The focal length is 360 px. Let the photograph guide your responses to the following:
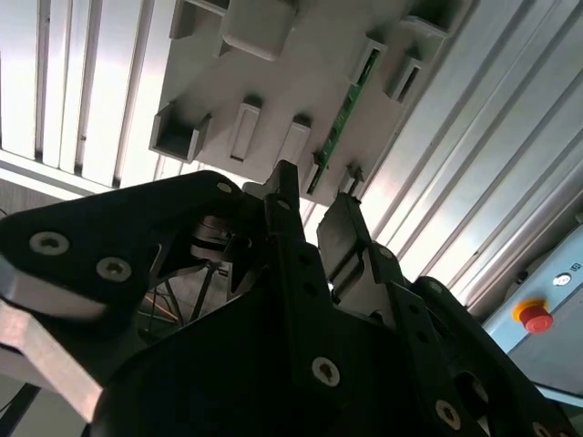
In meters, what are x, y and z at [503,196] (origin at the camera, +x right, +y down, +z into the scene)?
(0.218, -0.020, 0.366)

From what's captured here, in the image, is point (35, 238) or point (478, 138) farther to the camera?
point (478, 138)

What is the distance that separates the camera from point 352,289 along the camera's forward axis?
4.77 inches

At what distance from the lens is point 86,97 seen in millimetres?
333

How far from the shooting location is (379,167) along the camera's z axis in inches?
14.00

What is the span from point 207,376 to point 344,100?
29.0cm

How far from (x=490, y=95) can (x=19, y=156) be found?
45.7cm

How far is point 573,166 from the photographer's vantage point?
34.6 centimetres

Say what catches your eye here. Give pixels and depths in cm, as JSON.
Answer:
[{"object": "ram", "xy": [343, 111], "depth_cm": 31.2}]

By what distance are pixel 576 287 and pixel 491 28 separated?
0.918ft

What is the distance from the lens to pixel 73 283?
0.212 ft

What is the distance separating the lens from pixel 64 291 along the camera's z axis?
6.3 cm

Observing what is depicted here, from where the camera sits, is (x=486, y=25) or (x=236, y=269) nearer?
(x=236, y=269)

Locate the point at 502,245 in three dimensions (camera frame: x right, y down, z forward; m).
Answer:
(0.236, 0.033, 0.399)

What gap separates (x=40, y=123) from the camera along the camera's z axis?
1.141 ft

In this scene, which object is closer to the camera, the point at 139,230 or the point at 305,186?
the point at 139,230

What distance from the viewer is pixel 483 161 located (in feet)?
1.14
